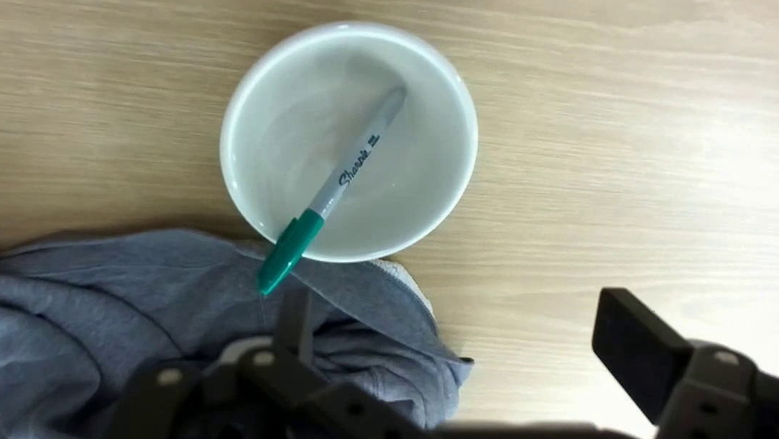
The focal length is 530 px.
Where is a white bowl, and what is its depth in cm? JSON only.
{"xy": [435, 166], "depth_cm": 29.7}
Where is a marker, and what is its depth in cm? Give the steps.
Location: (355, 163)
Edge pixels: (259, 290), (404, 90)
Span in the image = sqrt((404 - 259)^2 + (290 - 90)^2) = 247 px
Real span: about 13.7 cm
Distance = focal length * real span / span in the image = 530 * 13.7 / 247 = 29.4 cm
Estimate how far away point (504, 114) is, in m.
0.33
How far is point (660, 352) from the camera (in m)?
0.13
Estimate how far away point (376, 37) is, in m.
0.24
